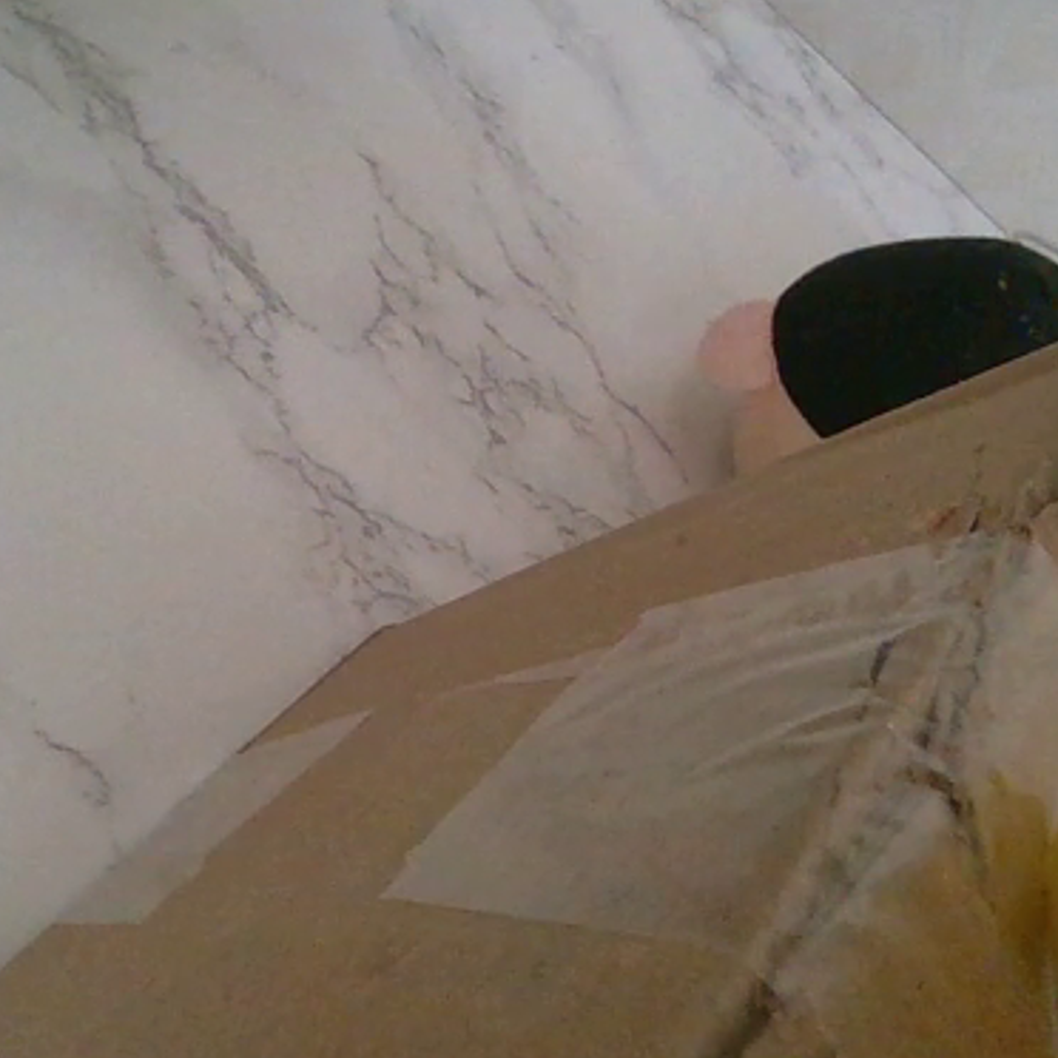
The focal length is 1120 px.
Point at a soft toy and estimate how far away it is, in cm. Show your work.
Location: (880, 328)
Edges: (729, 391), (1046, 258)
Size in pixels = sqrt((1046 - 729)**2 + (391 - 258)**2) = 344 px
Real size ~ 7.9 cm
Depth = focal length * real size / size in pixels = 1120 * 7.9 / 344 = 25.7 cm
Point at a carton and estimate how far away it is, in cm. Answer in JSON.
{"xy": [621, 883], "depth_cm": 8.9}
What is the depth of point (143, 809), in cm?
20.5
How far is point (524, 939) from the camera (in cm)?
9.1
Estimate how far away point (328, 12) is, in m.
0.287
